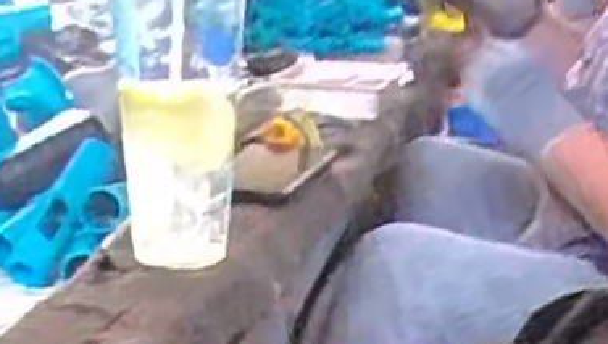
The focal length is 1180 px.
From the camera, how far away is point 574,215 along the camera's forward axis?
4.861 feet

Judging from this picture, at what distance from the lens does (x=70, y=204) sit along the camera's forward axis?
32.92 inches

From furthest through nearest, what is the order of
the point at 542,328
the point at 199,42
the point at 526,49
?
the point at 526,49 → the point at 199,42 → the point at 542,328

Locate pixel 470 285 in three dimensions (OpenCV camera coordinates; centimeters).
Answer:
(17.8, 12.3, 130.7)

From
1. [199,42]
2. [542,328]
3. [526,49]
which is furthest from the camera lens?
[526,49]

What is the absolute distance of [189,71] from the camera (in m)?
0.756

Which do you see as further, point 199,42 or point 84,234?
point 84,234

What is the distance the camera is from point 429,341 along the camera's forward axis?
128.0 centimetres

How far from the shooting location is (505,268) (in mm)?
1332

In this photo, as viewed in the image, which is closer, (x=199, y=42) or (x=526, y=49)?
(x=199, y=42)

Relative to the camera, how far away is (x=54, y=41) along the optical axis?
1.591 m

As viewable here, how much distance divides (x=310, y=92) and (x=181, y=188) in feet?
3.036

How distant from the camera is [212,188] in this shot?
2.430 feet

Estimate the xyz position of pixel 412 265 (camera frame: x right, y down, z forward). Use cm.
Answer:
(11.3, 9.9, 126.7)

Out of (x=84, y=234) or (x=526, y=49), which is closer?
(x=84, y=234)

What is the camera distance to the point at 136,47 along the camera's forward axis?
778 millimetres

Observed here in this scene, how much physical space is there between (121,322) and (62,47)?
41.04 inches

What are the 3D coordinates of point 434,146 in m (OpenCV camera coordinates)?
(0.197, -0.038, 1.856)

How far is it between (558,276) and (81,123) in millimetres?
654

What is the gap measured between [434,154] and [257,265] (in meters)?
1.095

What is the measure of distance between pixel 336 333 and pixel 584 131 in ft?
1.360

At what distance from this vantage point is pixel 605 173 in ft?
4.603

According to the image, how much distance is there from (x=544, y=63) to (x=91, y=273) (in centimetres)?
93.7
